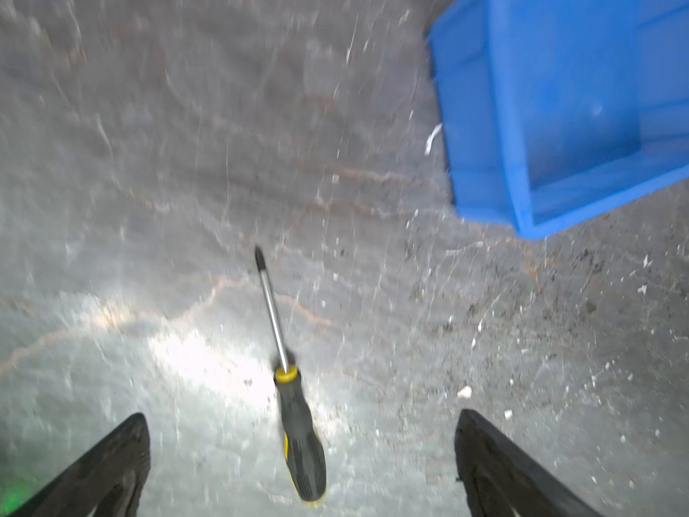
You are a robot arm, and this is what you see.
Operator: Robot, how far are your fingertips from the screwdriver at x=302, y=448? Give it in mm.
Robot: It's 119 millimetres.
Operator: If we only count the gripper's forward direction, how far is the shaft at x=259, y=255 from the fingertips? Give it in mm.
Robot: 114 millimetres.
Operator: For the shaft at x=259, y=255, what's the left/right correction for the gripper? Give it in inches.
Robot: 1.0 inches to the left, roughly.
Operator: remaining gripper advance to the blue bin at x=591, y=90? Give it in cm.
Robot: I'd say 19.8 centimetres.
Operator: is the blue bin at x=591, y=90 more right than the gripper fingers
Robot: Yes.
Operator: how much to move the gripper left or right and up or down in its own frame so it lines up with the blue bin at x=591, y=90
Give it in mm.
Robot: Go 221 millimetres to the right and 90 millimetres up.
